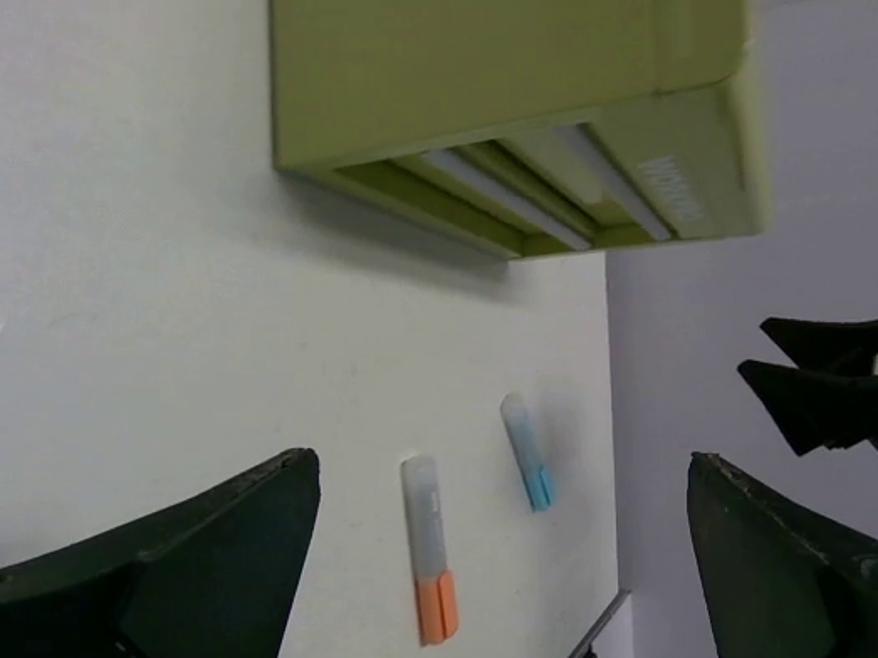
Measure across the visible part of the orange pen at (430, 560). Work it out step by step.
True span: about 11.7 cm
Edges: (418, 455), (441, 643)
Span in the image = sqrt((441 - 418)^2 + (643 - 455)^2) = 189 px
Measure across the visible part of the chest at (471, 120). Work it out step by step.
True span: about 21.8 cm
Edges: (272, 120), (761, 120)
Span in the image = 761 - 272 = 489 px
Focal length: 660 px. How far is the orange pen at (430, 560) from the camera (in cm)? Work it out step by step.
Distance = focal length * true span / span in the image = 660 * 11.7 / 189 = 40.9 cm
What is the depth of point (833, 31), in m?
0.783
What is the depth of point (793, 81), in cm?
80.1
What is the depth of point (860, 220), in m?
0.781
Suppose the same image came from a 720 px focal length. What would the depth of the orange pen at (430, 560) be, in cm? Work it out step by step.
Distance = focal length * true span / span in the image = 720 * 11.7 / 189 = 44.6 cm
